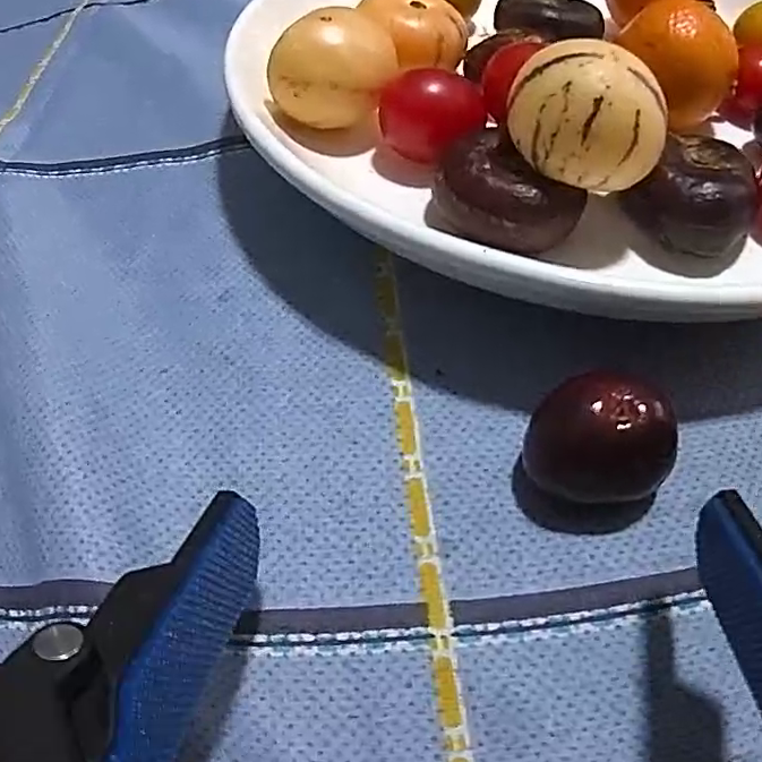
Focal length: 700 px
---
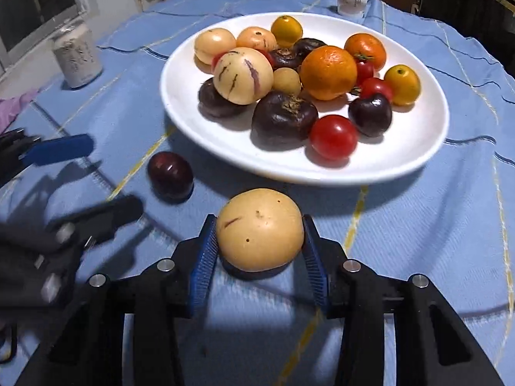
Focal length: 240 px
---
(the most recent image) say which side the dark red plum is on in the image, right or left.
left
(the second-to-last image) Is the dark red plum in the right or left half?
right
